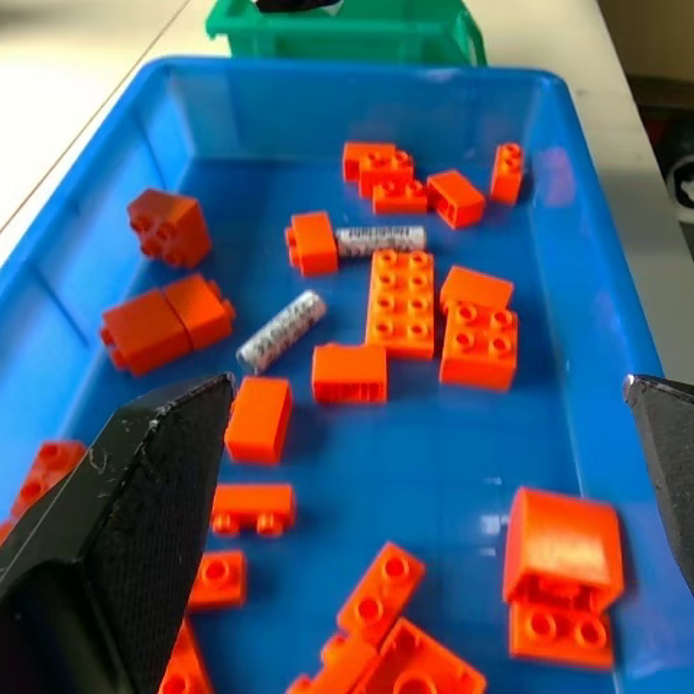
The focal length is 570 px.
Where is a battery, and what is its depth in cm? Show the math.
Location: (289, 324)
Endpoints: (243, 366), (319, 297)
Span in the image = sqrt((319 - 243)^2 + (366 - 297)^2) = 103 px
Physical span ≈ 4.5 cm
Distance from the camera = focal length * physical span / span in the image = 570 * 4.5 / 103 = 24.9 cm
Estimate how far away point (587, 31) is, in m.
0.50
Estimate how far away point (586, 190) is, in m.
0.24
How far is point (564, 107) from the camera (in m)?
0.29
